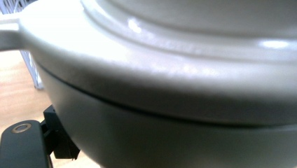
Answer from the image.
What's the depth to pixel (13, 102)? Looks like 19.8 centimetres.
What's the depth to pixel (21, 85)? Looks like 22.1 centimetres.
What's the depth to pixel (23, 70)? Looks like 24.7 centimetres.
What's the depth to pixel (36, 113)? Looks like 18.8 centimetres.
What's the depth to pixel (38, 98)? Looks like 20.7 centimetres.
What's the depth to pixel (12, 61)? Looks like 26.1 centimetres.
